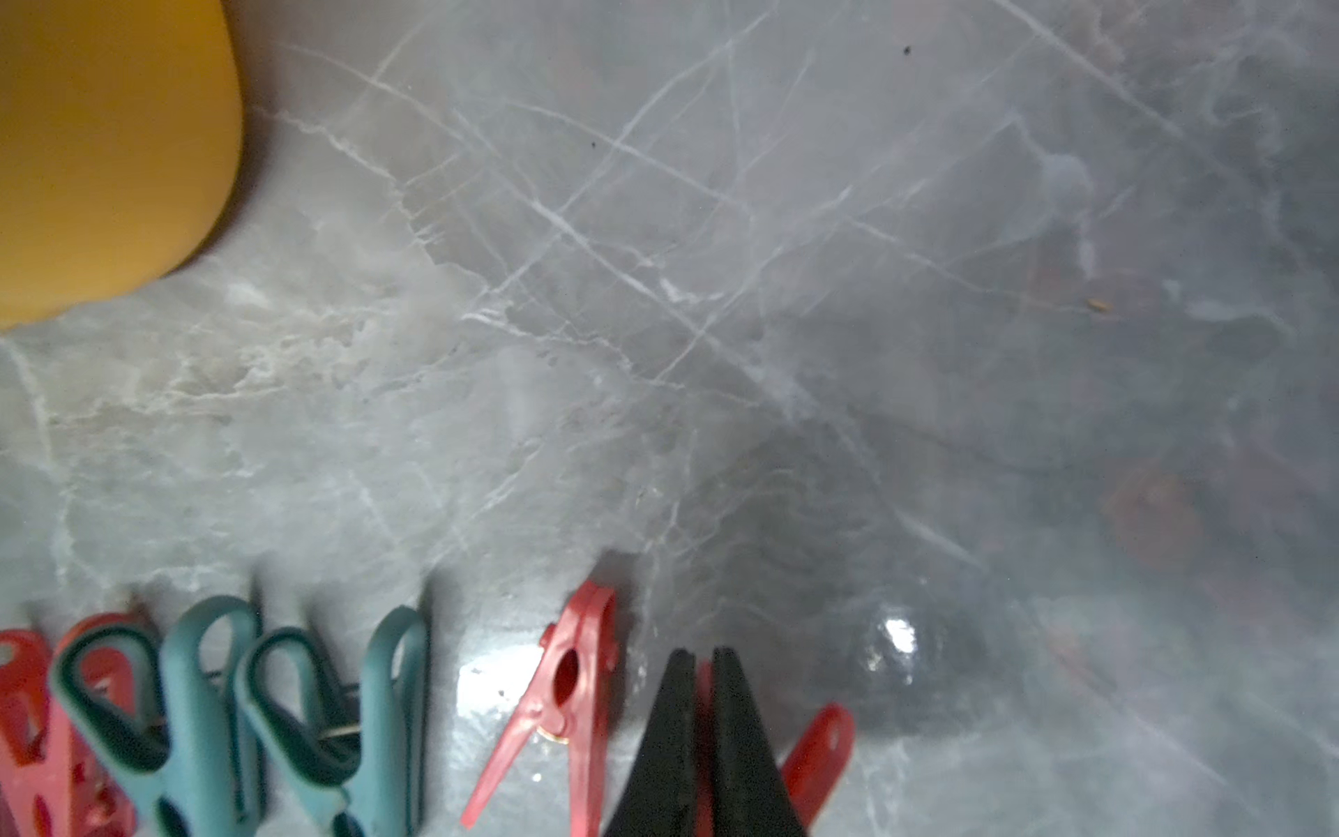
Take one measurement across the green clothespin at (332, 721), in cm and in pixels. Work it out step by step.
Real size ≈ 3.6 cm
Edge pixels: (250, 721), (422, 721)
Apparent size = 422 − 250 = 172 px
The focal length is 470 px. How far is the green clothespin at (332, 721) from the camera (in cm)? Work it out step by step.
Depth = focal length × real size / apparent size = 470 × 3.6 / 172 = 9.8 cm
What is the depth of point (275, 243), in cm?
11.3
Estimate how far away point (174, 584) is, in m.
0.116
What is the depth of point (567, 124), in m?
0.107
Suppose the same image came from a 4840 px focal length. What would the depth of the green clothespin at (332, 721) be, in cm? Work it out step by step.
Depth = focal length × real size / apparent size = 4840 × 3.6 / 172 = 101.3 cm
